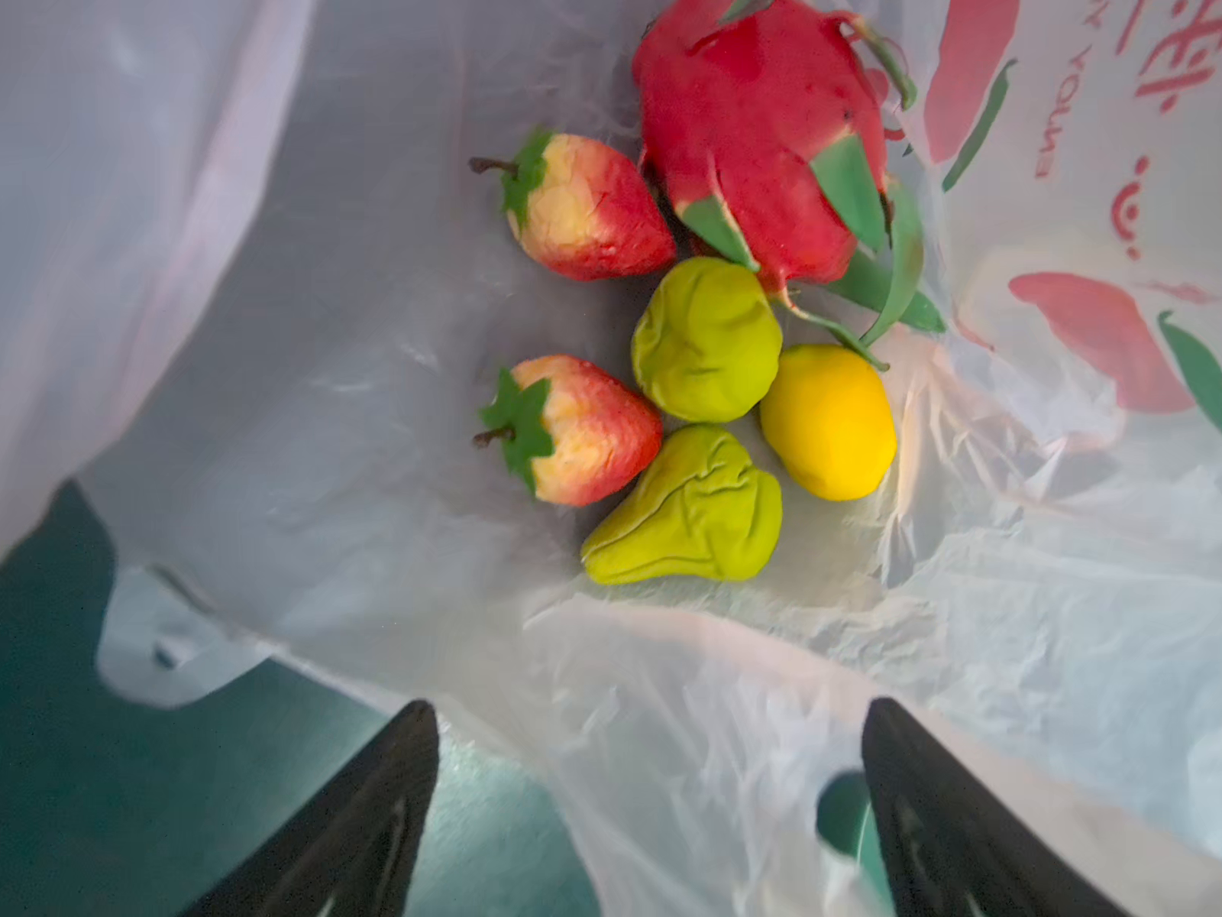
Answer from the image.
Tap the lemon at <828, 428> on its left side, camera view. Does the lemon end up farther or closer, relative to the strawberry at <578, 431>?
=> farther
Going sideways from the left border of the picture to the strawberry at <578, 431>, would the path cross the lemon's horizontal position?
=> no
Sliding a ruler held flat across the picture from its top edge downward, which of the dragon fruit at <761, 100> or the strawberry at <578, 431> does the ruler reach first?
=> the dragon fruit
